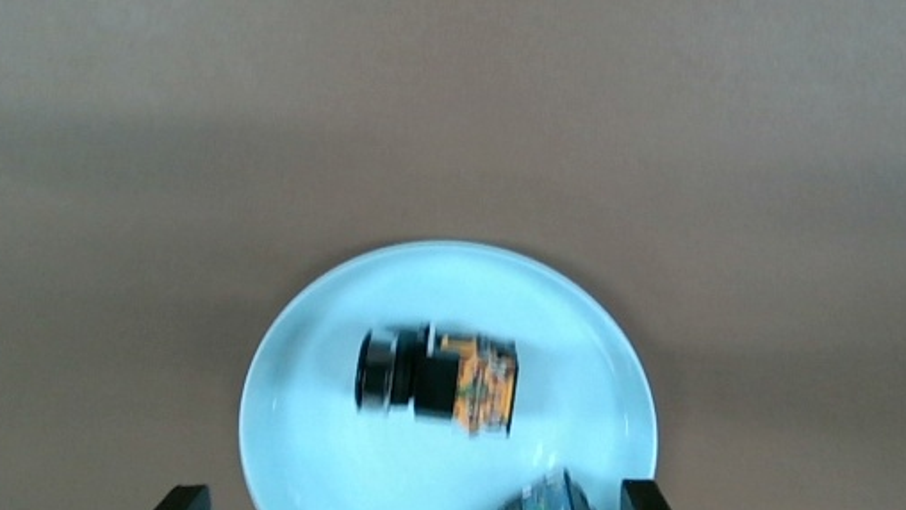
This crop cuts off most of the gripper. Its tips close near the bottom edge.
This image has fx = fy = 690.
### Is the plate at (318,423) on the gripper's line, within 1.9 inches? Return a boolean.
False

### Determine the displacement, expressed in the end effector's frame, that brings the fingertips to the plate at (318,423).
2.3 inches left, then 1.6 inches down, then 6.1 inches forward

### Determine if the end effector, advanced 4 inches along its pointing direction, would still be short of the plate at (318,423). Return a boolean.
True

